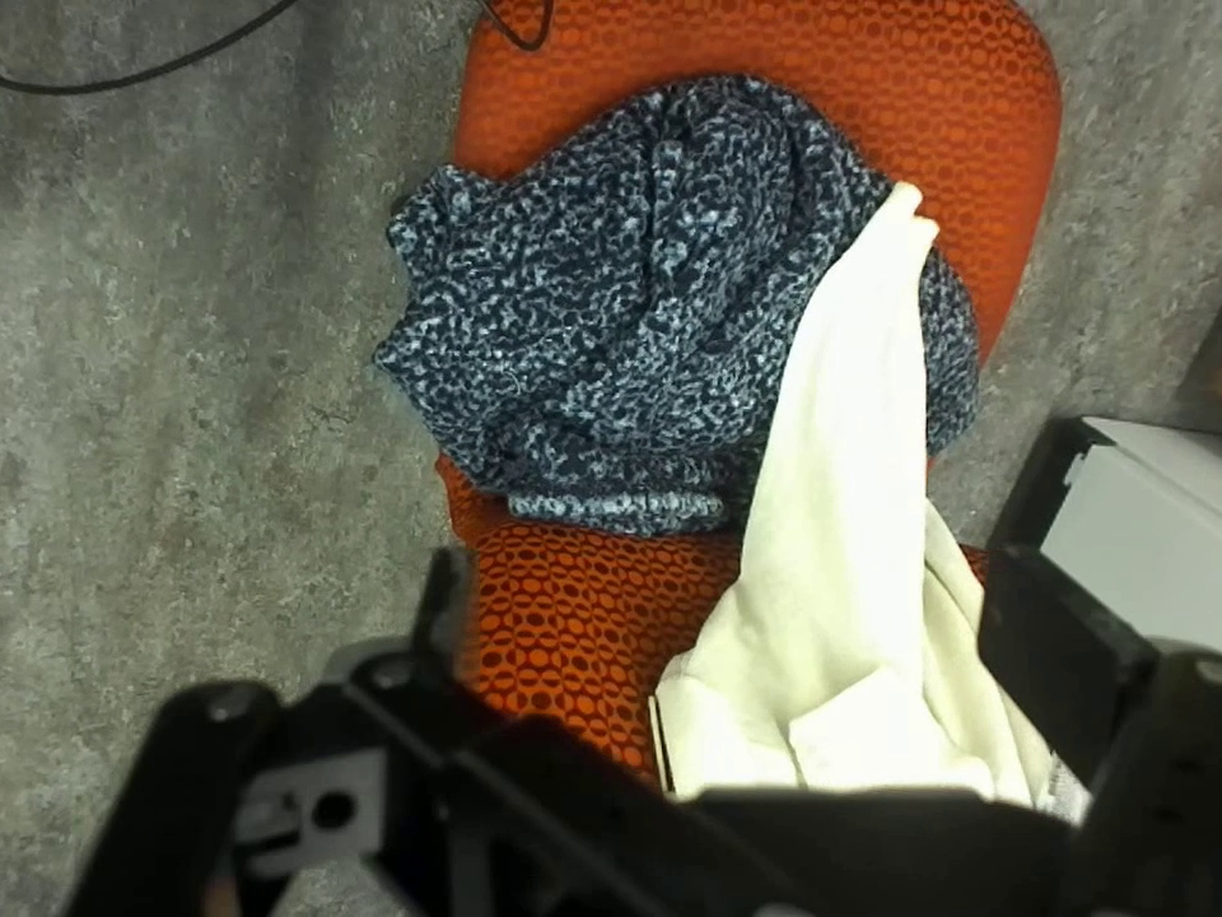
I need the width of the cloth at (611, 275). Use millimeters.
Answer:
310 mm
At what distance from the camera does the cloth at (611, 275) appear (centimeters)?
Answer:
65.2 cm
